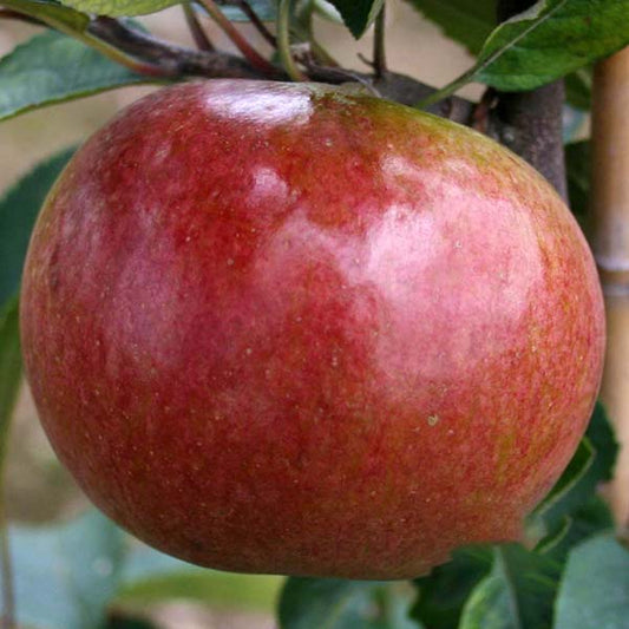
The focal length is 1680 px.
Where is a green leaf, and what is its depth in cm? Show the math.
Position in the image: (345, 604)
Opposite edges: (280, 603), (408, 605)
Size in the image = √((408 - 280)² + (605 - 603)²) = 128 px
Physical size ≈ 2.3 cm
Depth = focal length · physical size / size in the image = 1680 · 2.3 / 128 = 30.2 cm
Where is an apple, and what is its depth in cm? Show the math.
Position in the image: (309, 331)
Opposite edges: (26, 274), (597, 387)
Size in the image = √((597 - 26)² + (387 - 274)²) = 582 px
Physical size ≈ 8.0 cm
Depth = focal length · physical size / size in the image = 1680 · 8.0 / 582 = 23.1 cm
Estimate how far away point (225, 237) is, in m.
0.224
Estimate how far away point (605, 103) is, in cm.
26.6
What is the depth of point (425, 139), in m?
0.234
